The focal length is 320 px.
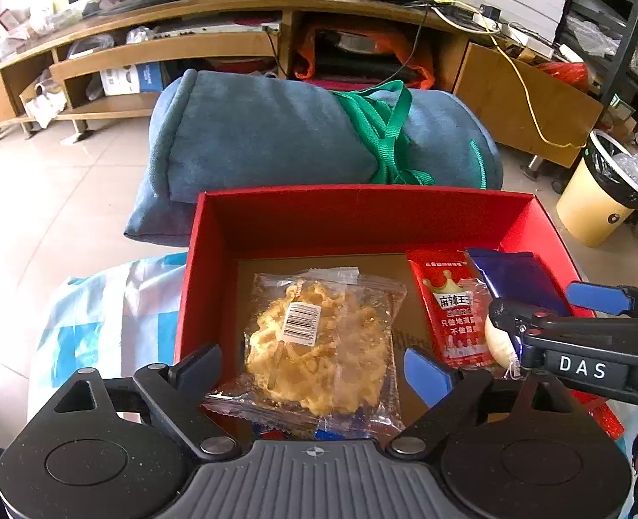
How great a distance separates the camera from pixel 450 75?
2.098ft

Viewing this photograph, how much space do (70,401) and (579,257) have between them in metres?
1.002

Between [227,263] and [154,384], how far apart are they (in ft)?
0.544

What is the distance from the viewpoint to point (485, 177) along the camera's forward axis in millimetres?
293

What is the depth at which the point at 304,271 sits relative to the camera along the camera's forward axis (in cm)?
25.4

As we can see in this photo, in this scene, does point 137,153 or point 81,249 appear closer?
point 81,249

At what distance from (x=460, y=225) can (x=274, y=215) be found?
0.503ft

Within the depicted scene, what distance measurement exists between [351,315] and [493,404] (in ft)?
0.324

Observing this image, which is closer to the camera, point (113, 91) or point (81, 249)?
point (81, 249)

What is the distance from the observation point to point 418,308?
23.9cm

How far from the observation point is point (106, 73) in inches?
26.66

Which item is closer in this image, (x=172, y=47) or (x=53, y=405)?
(x=53, y=405)

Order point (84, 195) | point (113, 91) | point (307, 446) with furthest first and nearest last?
point (113, 91)
point (84, 195)
point (307, 446)

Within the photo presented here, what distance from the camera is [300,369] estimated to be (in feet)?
0.479

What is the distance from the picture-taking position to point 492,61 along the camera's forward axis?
532 mm

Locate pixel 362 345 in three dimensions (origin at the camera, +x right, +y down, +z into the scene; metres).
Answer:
(0.023, 0.044, 0.161)

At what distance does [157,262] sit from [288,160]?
14.1 cm

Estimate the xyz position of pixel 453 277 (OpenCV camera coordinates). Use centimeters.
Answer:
(10.8, 1.4, 24.6)

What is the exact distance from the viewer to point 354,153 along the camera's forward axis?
0.268m

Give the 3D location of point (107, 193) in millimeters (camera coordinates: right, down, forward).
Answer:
(-519, -170, 666)

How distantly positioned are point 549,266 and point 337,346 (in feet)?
0.637

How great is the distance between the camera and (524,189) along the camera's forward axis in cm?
80.5

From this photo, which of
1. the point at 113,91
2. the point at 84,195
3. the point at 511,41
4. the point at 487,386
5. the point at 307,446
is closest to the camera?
the point at 307,446
